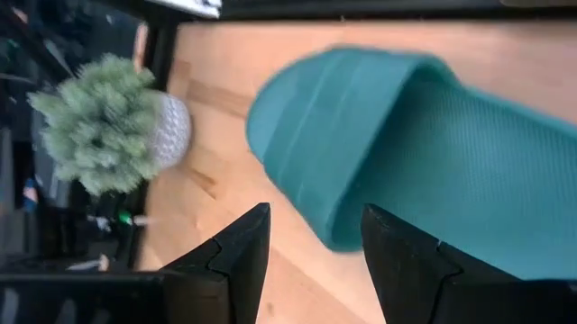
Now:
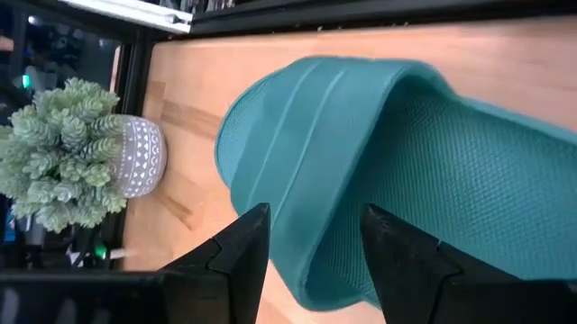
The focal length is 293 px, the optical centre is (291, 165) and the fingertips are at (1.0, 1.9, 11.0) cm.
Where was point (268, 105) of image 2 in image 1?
[298, 90]
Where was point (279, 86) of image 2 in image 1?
[307, 73]
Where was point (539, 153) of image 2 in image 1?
[538, 141]
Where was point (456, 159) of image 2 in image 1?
[463, 141]
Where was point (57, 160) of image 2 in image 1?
[101, 130]
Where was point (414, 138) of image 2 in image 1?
[424, 117]
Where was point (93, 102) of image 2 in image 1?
[131, 78]
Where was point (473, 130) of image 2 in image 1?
[479, 116]
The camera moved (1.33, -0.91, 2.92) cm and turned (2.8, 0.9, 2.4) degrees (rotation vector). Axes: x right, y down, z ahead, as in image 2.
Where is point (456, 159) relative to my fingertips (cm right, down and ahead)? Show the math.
In image 1: (463, 141)
Lens distortion: small, but there's too little parallax to triangulate reliably
Depth ≈ 11.7 cm
Right of the camera = (x - centre x) · depth / focal length = (456 - 291) · 11.7 / 293 = 6.6 cm
Down from the camera = (y - centre y) · depth / focal length = (159 - 165) · 11.7 / 293 = -0.2 cm
From the fingertips = (right, down, depth) - fingertips = (6.6, -0.2, 11.7) - (1.0, 1.9, 11.0) = (5.6, -2.1, 0.7) cm
If I closed now, would that point be between the fingertips? no
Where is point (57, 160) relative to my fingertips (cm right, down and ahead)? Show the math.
In image 1: (101, 130)
Lens distortion: small
Without the rotation = (101, 130) rotated by (-2.8, -0.9, -2.4) degrees = (94, 152)
Parallax in x = 94 - 57 = 37 px
Pixels from centre = 94 - 291 = -197 px
Depth = (focal length · move right - pixels from centre · move ahead) / parallax = (293 · 1.33 - (-197) · 2.92) / 37 = (389.69 - (-575.24)) / 37 = 964.93 / 37 = 26.1 cm
Right of the camera ≈ -21.1 cm
Down from the camera ≈ -0.4 cm
From the fingertips = (right, down, depth) - fingertips = (-21.1, -0.4, 26.1) - (1.0, 1.9, 11.0) = (-22.1, -2.3, 15.1) cm
If I closed now, would that point be between the fingertips? no
